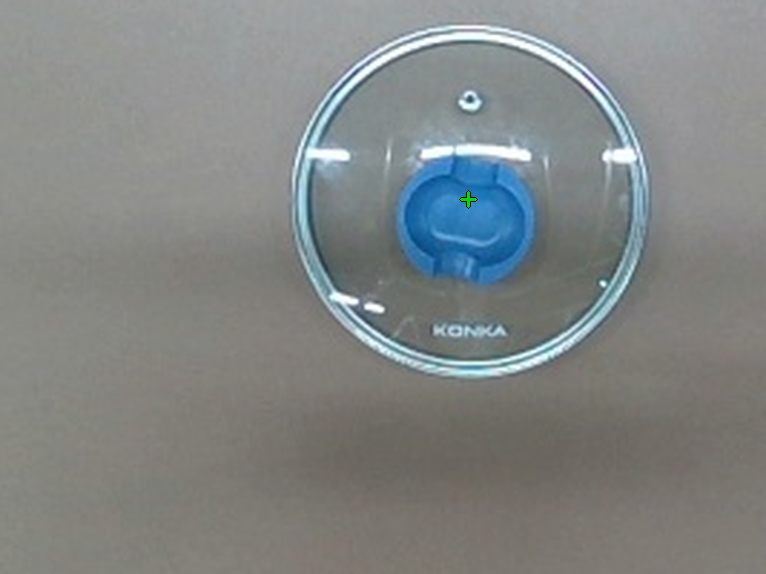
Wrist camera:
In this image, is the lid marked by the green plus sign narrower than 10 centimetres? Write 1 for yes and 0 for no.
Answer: 0
